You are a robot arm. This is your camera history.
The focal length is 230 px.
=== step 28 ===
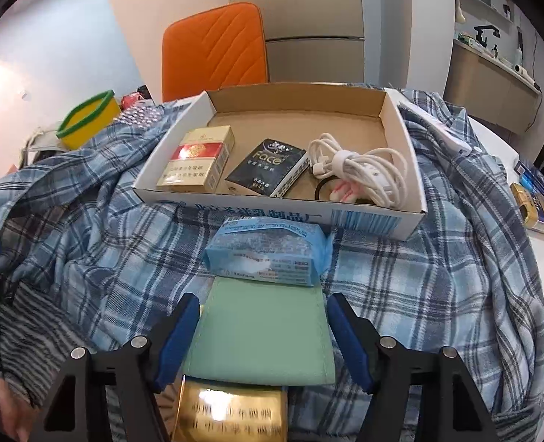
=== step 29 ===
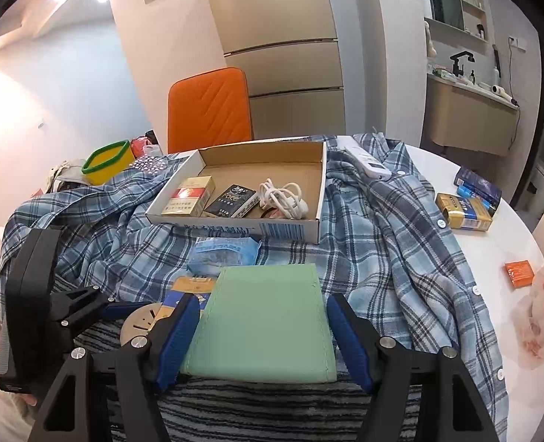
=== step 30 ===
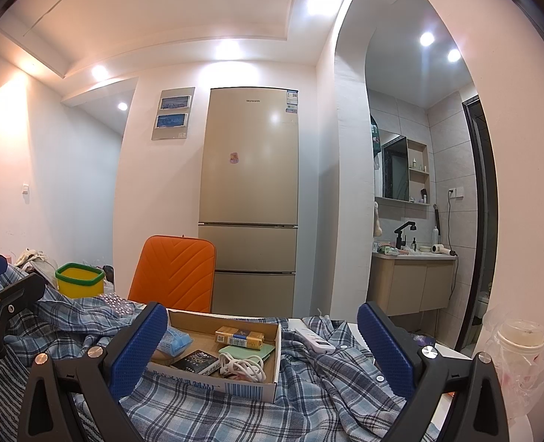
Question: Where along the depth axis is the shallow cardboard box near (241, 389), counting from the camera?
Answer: 230 mm.

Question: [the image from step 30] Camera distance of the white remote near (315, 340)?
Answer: 368 mm.

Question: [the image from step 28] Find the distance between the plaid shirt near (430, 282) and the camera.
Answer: 134 mm.

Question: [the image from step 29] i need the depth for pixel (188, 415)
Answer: 106 mm.

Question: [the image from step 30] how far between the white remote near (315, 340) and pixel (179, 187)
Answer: 1592 mm.

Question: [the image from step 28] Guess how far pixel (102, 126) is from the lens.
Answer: 304 mm.

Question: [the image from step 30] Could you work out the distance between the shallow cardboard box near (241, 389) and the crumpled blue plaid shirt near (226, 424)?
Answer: 56 mm.

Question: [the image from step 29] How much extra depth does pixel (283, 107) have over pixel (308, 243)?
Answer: 766 mm.

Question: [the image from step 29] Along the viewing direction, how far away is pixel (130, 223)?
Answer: 322 mm.

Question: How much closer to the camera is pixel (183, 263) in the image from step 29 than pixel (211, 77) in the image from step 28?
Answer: 252 mm.

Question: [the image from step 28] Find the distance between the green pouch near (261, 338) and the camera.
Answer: 100 mm.

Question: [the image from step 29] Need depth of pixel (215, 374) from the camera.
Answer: 84 mm.

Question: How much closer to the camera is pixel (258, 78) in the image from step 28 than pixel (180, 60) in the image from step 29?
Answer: 783 mm.

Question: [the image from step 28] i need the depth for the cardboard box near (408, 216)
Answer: 134 mm.

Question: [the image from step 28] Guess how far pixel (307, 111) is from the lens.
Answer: 270 mm.

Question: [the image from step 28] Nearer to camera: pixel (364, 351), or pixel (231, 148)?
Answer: Pixel (364, 351).

